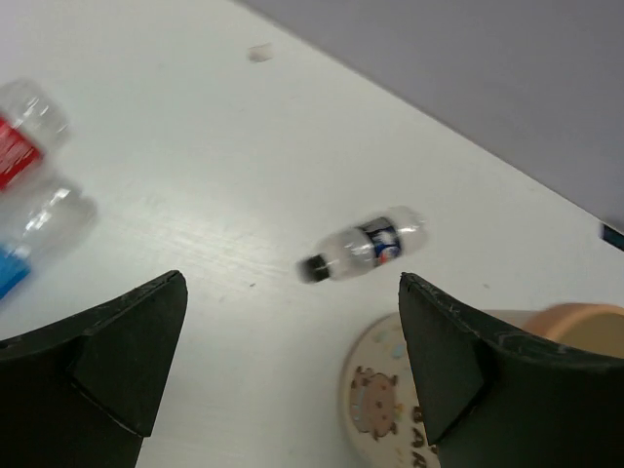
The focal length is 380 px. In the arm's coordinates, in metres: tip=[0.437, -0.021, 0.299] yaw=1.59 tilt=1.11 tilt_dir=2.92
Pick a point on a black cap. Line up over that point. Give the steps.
Black cap: at (315, 270)
Going straight down, the gripper lands at: (182, 294)
Gap right in the picture: about 0.142 m
Gap up in the picture: about 0.029 m
Picture right, in the arm's axes = (cos(yaw), sin(yaw)) = (cos(1.59), sin(1.59)) = (-0.019, 1.000)
Picture up, in the arm's axes = (-sin(yaw), cos(yaw)) = (-1.000, -0.019)
Move = gap right * picture right + gap up * picture up = 0.142 * (-0.019, 1.000) + 0.029 * (-1.000, -0.019) = (-0.032, 0.141) m
New position = tip + move = (0.437, -0.021) + (-0.032, 0.141) = (0.405, 0.120) m
Length of the move = sqrt((-0.032)^2 + 0.141^2) = 0.145 m
Lined up already (within 0.02 m)? 0.145 >= 0.02, so no
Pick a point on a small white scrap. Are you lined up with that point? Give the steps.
Small white scrap: at (258, 54)
Going straight down, the gripper lands at: (182, 294)
Gap right in the picture: about 0.073 m
Gap up in the picture: about 0.299 m
Picture right, in the arm's axes = (cos(yaw), sin(yaw)) = (cos(1.59), sin(1.59)) = (-0.019, 1.000)
Picture up, in the arm's axes = (-sin(yaw), cos(yaw)) = (-1.000, -0.019)
Move = gap right * picture right + gap up * picture up = 0.073 * (-0.019, 1.000) + 0.299 * (-1.000, -0.019) = (-0.300, 0.067) m
New position = tip + move = (0.437, -0.021) + (-0.300, 0.067) = (0.137, 0.046) m
Length of the move = sqrt((-0.300)^2 + 0.067^2) = 0.307 m
Lined up (within 0.02 m)? 0.307 >= 0.02, so no
